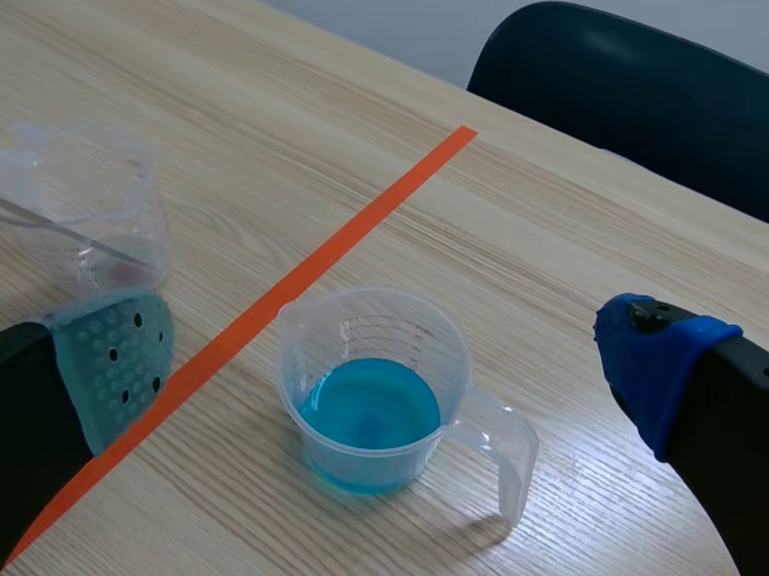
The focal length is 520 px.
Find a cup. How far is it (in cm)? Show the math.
Pixel: (389, 323)
Edge pixels: (384, 491), (426, 300)
Apparent size = √((426 - 384)² + (491 - 300)²) = 196 px
Real size ≈ 10.6 cm
Distance = focal length · real size / apparent size = 520 · 10.6 / 196 = 28.1 cm
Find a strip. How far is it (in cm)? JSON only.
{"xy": [246, 326], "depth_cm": 35.2}
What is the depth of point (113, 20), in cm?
57.8
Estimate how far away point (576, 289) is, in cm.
41.6
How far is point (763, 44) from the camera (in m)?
1.36
